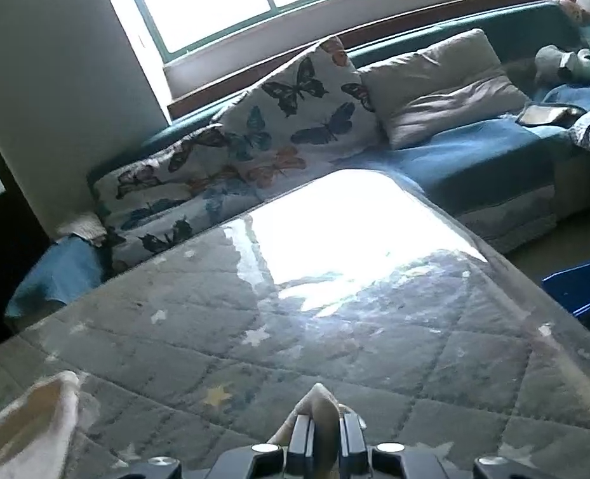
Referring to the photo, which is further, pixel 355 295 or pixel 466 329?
pixel 355 295

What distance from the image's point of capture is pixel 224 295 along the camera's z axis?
0.413 metres

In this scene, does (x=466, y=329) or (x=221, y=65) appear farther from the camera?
(x=221, y=65)

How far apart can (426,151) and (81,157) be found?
1441 millimetres

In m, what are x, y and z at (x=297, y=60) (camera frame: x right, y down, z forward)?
(0.003, -0.689, 1.723)

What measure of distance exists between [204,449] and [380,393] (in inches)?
4.19

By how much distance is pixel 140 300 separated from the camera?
49.2 centimetres

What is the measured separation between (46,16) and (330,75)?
126.5 cm

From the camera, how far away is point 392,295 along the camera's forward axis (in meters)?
0.309

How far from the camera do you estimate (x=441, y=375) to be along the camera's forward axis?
0.227 metres

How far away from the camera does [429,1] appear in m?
2.332

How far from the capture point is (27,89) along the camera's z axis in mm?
1796

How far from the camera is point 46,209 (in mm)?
1985

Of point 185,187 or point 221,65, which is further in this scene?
point 221,65

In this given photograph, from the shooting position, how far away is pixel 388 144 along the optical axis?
1.691 metres

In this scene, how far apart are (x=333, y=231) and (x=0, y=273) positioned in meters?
2.434

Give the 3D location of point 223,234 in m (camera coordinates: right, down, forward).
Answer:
(-0.084, -0.007, 0.556)

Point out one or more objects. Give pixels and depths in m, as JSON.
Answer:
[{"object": "quilted table", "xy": [388, 343], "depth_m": 0.267}]
